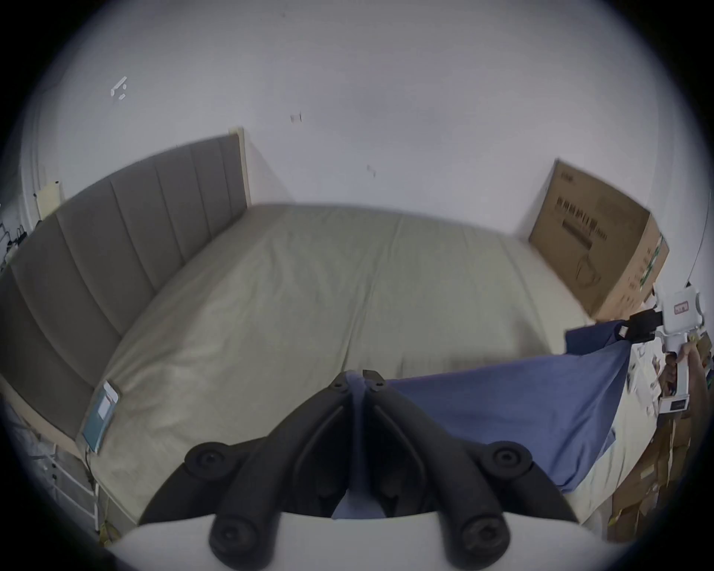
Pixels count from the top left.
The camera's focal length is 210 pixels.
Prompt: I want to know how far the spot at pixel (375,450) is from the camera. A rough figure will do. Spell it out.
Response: seventy-eight millimetres

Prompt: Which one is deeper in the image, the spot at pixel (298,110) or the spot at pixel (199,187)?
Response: the spot at pixel (298,110)

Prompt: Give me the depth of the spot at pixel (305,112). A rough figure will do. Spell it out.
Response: six hundred fifty-one millimetres

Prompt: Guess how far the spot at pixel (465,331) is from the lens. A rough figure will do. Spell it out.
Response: four hundred twelve millimetres

